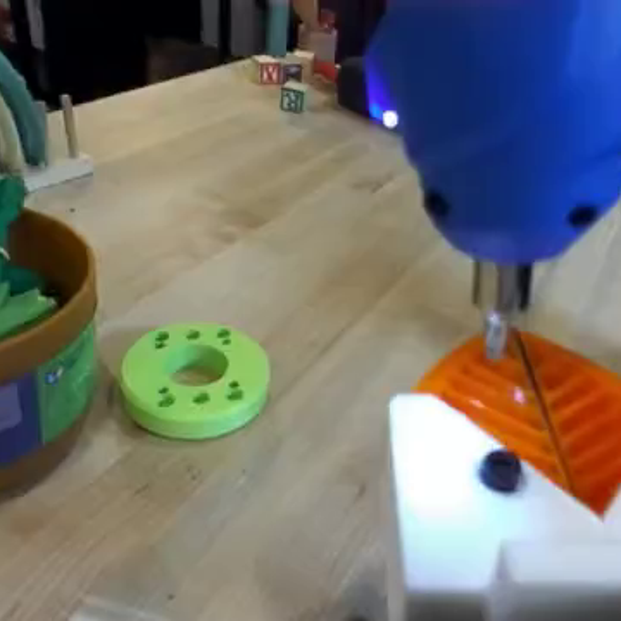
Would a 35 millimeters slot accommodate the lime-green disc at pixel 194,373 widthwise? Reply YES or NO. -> NO
